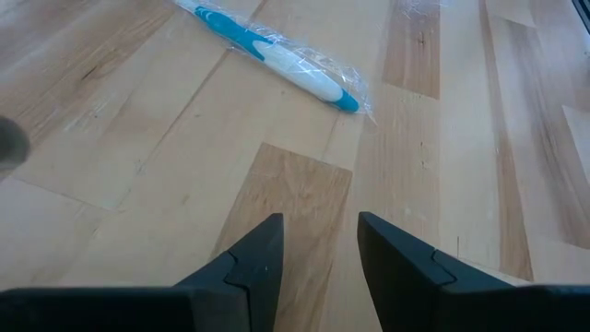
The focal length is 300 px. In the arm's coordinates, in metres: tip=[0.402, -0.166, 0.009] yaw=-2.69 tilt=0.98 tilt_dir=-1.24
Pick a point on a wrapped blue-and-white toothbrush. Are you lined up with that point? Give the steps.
Wrapped blue-and-white toothbrush: at (277, 53)
Going straight down, the gripper lands at: (314, 238)
Error right in the picture ≈ -0.022 m
Error up in the picture ≈ 0.106 m
Picture right, in the arm's axes = (cos(yaw), sin(yaw)) = (cos(-2.69), sin(-2.69)) = (-0.900, -0.436)
Picture up, in the arm's axes = (-sin(yaw), cos(yaw)) = (0.436, -0.900)
Move = error right · picture right + error up · picture up = -0.022 · (-0.900, -0.436) + 0.106 · (0.436, -0.900) = (0.066, -0.086) m
Goal = tip + move = (0.402, -0.166) + (0.066, -0.086) = (0.468, -0.252) m
Distance to move = √(0.066² + (-0.086)²) = 0.108 m
Lined up (within 0.02 m)? 0.108 ≥ 0.02, so no
